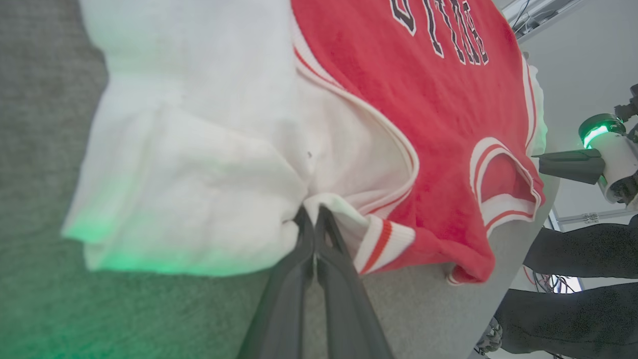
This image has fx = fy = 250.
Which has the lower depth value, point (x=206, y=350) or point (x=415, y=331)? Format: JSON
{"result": "point (x=206, y=350)"}
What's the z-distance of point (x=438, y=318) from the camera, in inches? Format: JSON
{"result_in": 6.1}
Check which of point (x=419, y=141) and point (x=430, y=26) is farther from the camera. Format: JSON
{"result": "point (x=430, y=26)"}
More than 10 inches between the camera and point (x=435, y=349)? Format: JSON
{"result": false}
